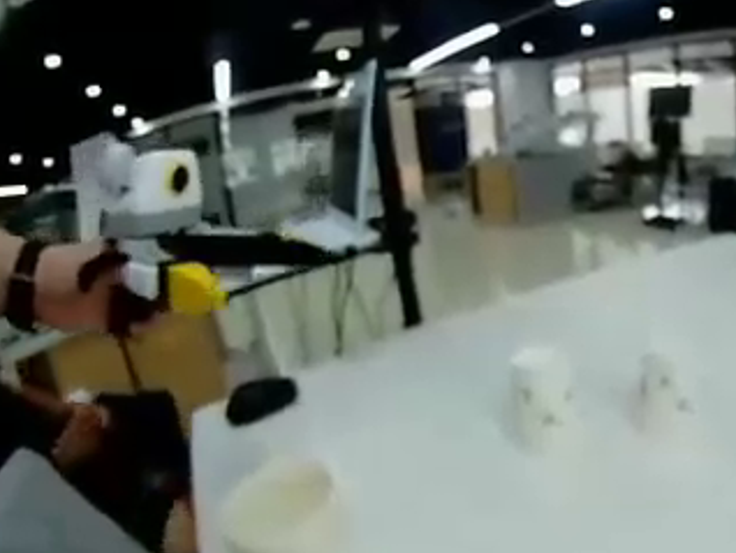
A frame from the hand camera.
The picture puts the stand located at (401, 251) at a depth of 85 cm.
From the viewpoint of this photo, the point at (711, 415) is 36 cm away.
The range from the camera to the point at (589, 357) is 52 cm.
The point at (670, 531) appears at a camera distance of 25 cm.
